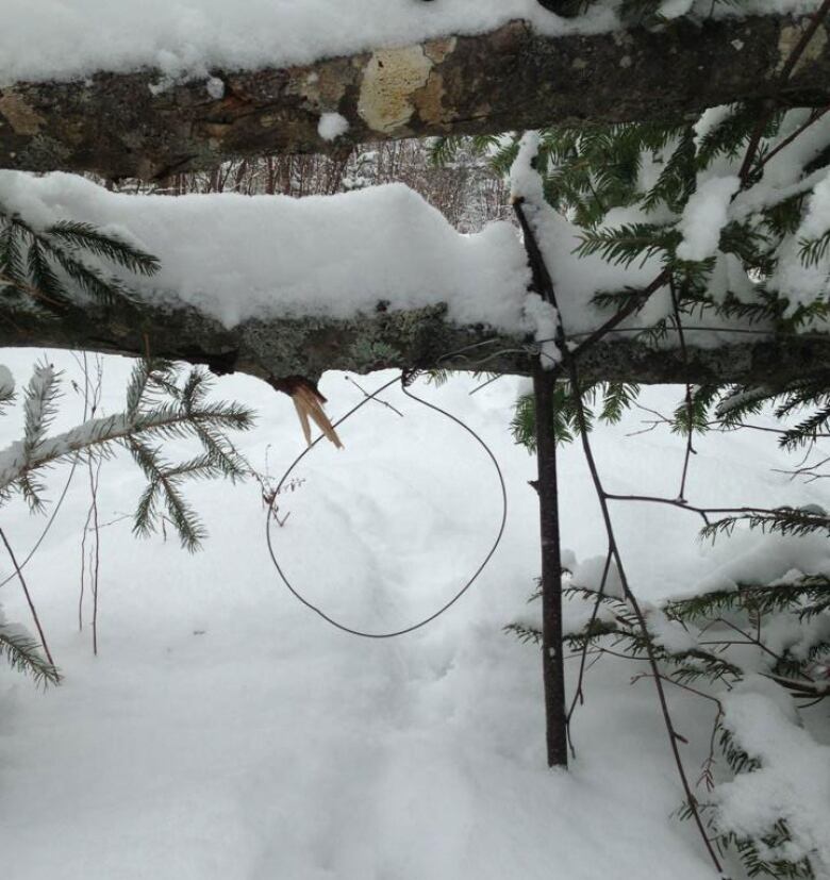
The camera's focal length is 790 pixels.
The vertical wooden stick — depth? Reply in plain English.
The z-distance from the camera to the vertical wooden stick is 18.8 in.
